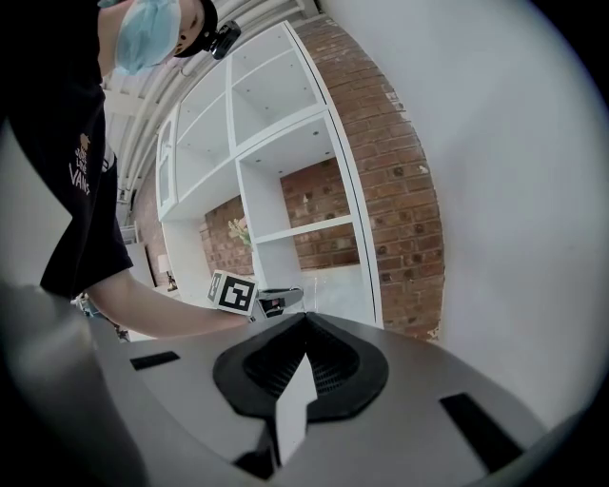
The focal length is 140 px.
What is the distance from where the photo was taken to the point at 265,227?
434mm

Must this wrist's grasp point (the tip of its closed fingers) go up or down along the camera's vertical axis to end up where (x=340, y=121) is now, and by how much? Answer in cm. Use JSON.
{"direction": "up", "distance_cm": 31.7}

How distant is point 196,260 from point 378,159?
1.16 metres

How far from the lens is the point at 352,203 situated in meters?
0.28

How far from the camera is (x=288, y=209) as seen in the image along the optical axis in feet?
2.22

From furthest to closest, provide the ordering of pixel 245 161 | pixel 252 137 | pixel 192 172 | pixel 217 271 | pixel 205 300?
pixel 205 300
pixel 192 172
pixel 245 161
pixel 252 137
pixel 217 271

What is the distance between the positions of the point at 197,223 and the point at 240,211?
1.251 ft

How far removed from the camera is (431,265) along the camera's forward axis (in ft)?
1.59

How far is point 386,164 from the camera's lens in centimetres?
49.5

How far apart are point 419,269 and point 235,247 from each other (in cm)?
98.5

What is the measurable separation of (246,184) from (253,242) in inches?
6.76

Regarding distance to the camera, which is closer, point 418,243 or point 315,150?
point 315,150

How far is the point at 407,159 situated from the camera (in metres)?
0.46

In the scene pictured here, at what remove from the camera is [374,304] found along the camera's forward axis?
0.29 meters

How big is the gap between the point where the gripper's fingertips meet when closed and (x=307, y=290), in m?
0.51

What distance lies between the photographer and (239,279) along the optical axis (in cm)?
23.1

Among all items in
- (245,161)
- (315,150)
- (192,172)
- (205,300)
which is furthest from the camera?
(205,300)

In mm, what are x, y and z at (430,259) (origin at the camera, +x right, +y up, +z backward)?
(515, -74, -484)

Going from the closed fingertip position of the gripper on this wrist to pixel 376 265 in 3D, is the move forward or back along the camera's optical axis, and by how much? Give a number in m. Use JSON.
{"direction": "forward", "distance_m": 0.174}

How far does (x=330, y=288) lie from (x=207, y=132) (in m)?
0.93

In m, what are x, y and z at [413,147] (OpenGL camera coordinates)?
(0.435, 0.380, -0.441)

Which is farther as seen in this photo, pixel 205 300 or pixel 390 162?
pixel 205 300

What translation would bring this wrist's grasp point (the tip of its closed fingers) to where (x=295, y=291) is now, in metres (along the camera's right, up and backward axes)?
(-0.017, -0.063, -0.215)

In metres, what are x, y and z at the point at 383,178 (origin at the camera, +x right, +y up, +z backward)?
(0.312, 0.253, -0.509)

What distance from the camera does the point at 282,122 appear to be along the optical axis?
29.9 cm

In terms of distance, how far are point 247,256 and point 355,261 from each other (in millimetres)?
604

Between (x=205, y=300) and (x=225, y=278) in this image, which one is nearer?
(x=225, y=278)
